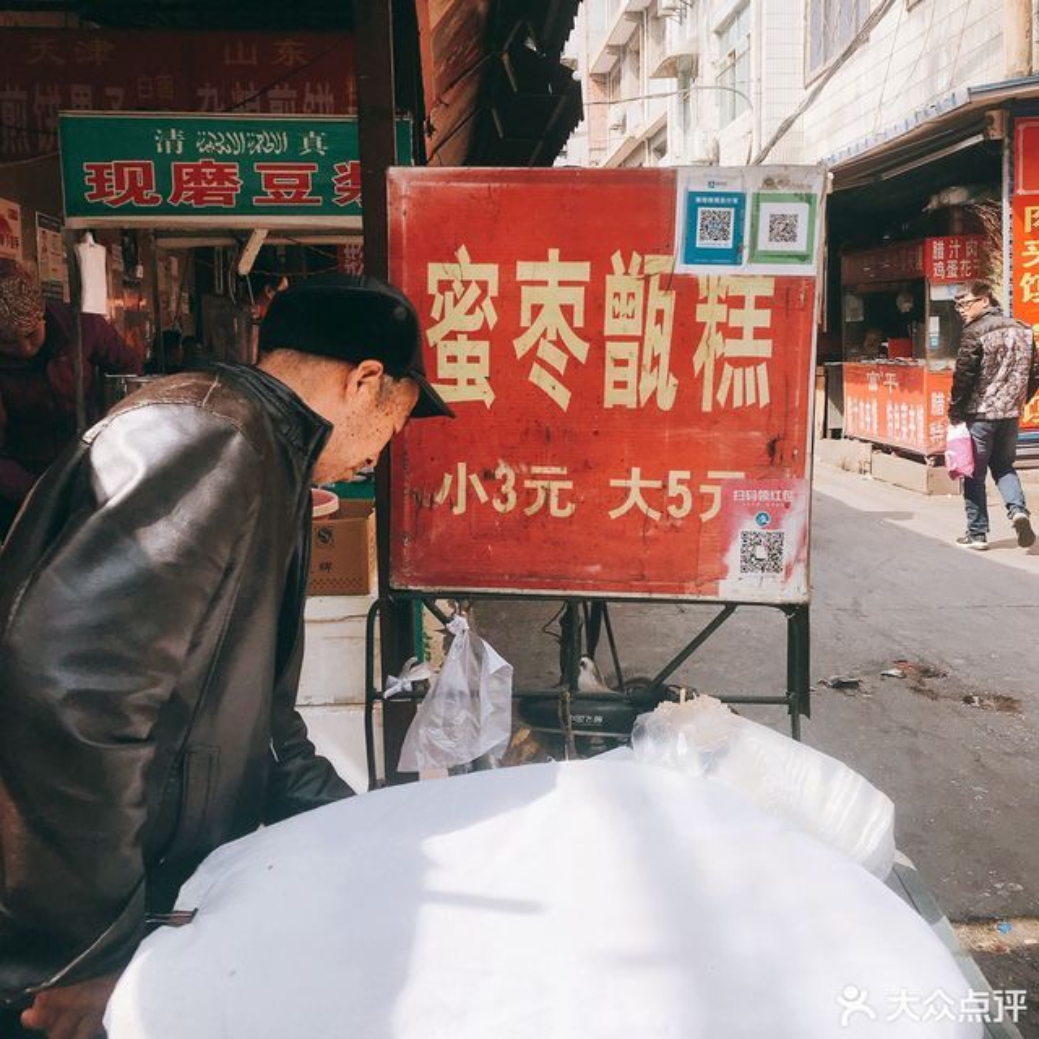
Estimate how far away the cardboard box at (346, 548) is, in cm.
401.6
